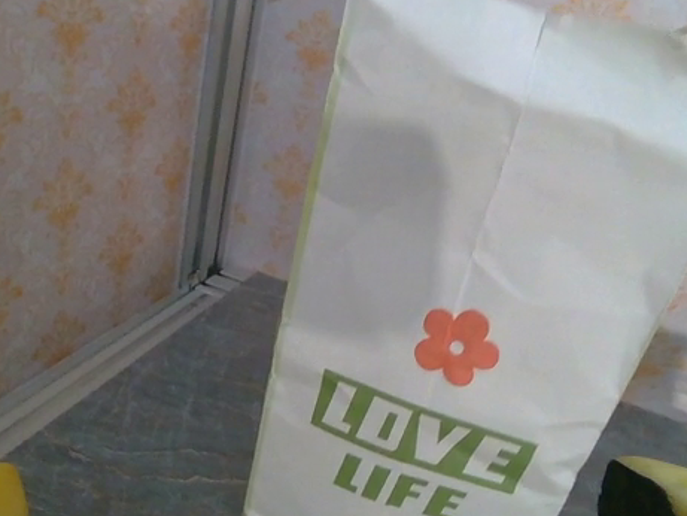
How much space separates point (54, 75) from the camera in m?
0.368

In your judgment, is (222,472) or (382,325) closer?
(382,325)

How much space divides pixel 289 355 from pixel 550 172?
0.340 feet

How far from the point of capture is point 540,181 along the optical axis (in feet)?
0.551

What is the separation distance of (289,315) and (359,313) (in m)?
0.026

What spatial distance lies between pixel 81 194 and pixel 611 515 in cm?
42.1

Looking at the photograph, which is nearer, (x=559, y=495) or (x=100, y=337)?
(x=559, y=495)

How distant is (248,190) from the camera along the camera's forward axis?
0.597m

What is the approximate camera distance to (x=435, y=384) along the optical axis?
193 mm

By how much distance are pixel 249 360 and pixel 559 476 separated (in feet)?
0.927

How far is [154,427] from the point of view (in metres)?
0.350

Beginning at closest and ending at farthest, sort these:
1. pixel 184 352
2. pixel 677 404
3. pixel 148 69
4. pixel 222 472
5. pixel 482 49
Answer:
pixel 482 49, pixel 222 472, pixel 184 352, pixel 148 69, pixel 677 404

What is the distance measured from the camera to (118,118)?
442 millimetres

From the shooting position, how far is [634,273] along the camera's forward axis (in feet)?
0.560

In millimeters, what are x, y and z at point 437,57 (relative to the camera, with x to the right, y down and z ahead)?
(25, -55, 163)

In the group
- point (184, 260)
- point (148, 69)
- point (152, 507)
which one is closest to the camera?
point (152, 507)

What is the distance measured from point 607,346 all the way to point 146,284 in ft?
1.515

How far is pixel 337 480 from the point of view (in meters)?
0.212

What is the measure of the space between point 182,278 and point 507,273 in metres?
0.473

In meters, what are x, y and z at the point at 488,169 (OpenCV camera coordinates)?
(0.041, -0.025, 0.170)

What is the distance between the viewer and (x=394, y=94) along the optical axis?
6.65 inches

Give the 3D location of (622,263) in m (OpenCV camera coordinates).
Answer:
(0.078, 0.002, 0.170)

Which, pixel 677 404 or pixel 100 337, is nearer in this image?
pixel 100 337
